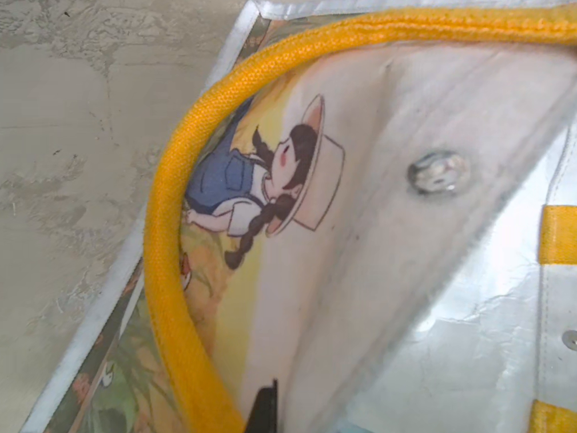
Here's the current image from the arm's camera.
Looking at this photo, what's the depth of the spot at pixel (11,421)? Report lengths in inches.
Estimated at 11.2 inches.
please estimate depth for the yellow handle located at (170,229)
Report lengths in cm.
Around 14.6 centimetres.
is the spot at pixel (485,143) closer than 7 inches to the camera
Yes.
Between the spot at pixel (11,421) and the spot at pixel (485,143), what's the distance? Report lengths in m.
Around 0.350 metres, point to point.
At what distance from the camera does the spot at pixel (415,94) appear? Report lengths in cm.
Roughly 9.4 centimetres.
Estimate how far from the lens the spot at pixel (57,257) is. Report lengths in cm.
The depth is 32.5 centimetres.
